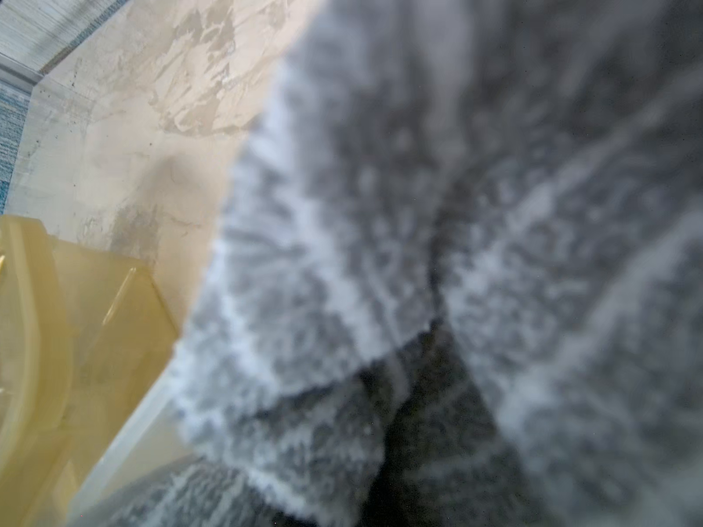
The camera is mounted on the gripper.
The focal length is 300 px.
### Give me the depth of point 166,63. In metres, please. A rough figure will do. Digits only.
0.24

### Which sits closer to the camera, point 232,103 or point 50,33, in this frame?
point 232,103

### Less than 0.08 meters between the lens and point 179,217?
No

### I'm trying to figure out if point 136,21 or point 30,229 is closer to the camera. Which?
point 30,229

